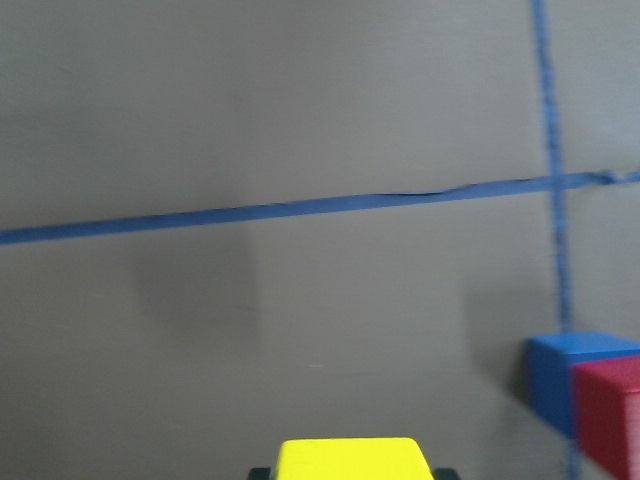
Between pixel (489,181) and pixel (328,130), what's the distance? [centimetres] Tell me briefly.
Taking depth into account, pixel (489,181) and pixel (328,130) are 11.3 cm apart.
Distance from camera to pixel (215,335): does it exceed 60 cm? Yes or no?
no
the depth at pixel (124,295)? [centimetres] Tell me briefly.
The distance from the camera to pixel (124,295) is 30.7 cm.
